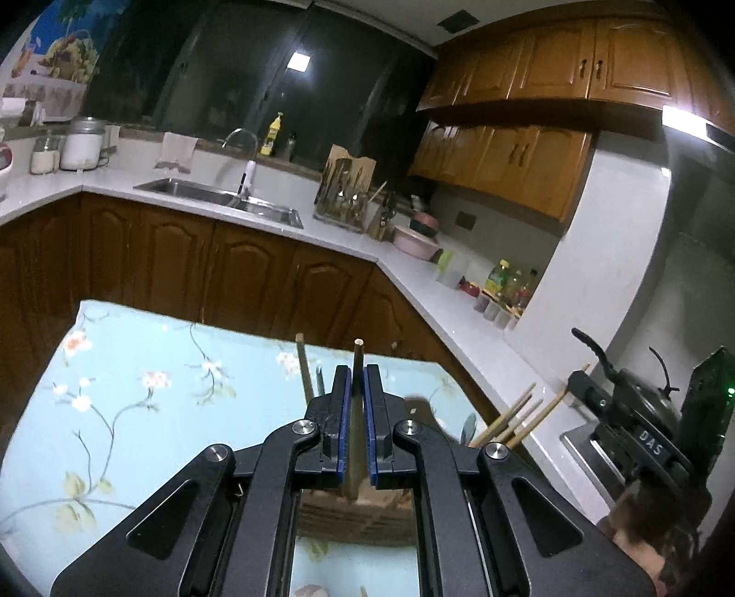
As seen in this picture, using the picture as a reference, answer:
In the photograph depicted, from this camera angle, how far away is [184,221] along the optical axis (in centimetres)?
95.3

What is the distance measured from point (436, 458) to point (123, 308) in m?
0.542

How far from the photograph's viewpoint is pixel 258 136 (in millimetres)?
1428

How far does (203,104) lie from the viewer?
1240 mm

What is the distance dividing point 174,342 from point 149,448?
19.9 cm

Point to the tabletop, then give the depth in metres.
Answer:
[151,413], 0.268 metres

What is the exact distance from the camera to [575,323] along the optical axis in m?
0.661

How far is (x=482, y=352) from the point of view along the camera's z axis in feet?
2.369

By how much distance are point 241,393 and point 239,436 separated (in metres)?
0.076

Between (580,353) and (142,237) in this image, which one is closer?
(580,353)

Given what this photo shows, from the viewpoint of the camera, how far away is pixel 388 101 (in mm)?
1533

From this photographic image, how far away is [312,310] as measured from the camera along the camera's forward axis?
1304 mm

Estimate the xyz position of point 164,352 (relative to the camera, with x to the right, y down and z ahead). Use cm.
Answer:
(-29.2, 7.8, 36.3)

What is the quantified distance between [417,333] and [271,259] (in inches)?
26.12

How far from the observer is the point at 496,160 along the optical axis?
1.009m

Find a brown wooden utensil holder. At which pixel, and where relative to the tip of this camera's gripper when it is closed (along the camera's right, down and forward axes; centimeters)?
(363,509), offset (0.8, 13.3, 5.3)

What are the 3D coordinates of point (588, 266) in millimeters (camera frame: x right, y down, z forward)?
(717, -109, 643)

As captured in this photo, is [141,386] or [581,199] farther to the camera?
[581,199]

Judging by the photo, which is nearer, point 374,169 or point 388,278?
point 388,278
